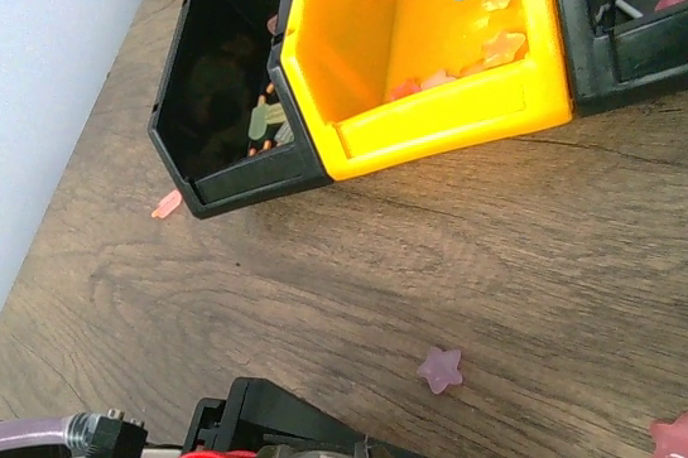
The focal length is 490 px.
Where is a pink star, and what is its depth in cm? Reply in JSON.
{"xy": [682, 444], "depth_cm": 16.2}
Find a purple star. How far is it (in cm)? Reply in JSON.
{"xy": [441, 369], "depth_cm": 22.3}
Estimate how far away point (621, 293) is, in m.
0.189
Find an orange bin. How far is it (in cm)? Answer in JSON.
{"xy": [442, 120], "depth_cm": 22.1}
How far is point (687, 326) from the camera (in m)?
0.173
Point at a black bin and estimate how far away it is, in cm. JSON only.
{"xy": [202, 120], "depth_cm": 34.7}
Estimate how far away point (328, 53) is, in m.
0.258
